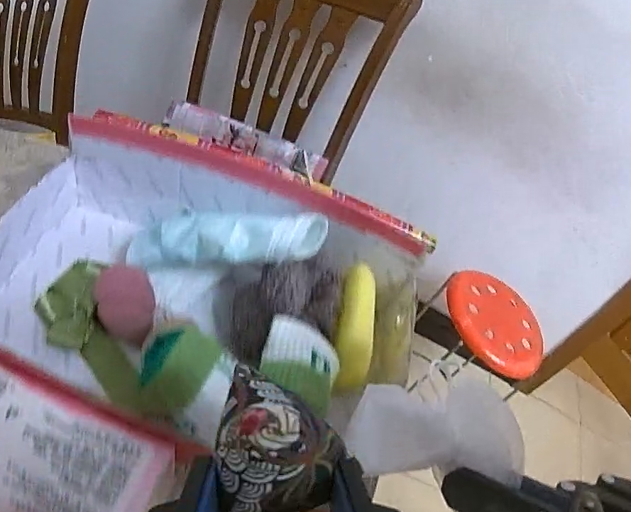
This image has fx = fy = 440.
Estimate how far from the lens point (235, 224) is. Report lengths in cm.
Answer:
25.5 cm.
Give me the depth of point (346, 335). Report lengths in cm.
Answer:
25.2 cm.
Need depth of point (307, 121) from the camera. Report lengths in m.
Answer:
0.973 m.
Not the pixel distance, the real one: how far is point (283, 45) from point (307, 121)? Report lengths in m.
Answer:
0.193 m.
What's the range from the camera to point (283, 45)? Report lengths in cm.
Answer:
84.6 cm.
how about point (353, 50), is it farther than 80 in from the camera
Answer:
No.
